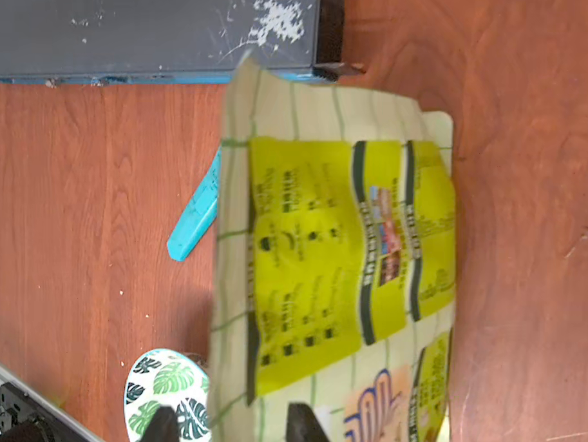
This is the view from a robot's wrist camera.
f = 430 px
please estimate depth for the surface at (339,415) 16.9 cm
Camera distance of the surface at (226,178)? 12.0 cm
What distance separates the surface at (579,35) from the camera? 25.2 cm
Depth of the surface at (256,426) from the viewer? 13.5 cm
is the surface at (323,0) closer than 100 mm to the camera no
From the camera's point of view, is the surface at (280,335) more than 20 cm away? no
